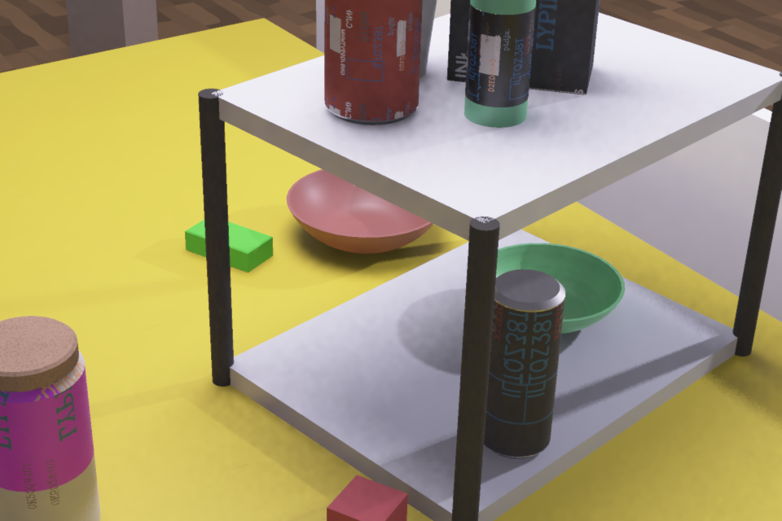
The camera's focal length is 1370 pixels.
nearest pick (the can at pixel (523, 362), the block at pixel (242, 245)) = can
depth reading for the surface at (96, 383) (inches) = 43.2
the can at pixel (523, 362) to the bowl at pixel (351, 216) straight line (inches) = 16.9
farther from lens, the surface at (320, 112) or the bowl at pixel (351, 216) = bowl at pixel (351, 216)
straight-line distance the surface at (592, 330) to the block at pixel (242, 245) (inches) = 12.9
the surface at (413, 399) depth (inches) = 41.8
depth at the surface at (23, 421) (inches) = 33.8
